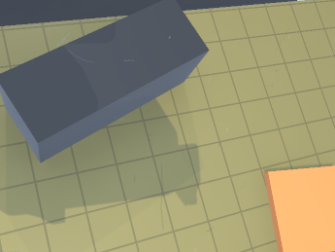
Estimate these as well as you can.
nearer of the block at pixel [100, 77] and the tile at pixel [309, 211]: The block
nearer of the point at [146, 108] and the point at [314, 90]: The point at [146, 108]
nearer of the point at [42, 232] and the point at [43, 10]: The point at [42, 232]
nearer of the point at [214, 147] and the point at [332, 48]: The point at [214, 147]
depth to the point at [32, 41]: 23.0 centimetres
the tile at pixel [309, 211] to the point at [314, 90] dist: 9.3 centimetres
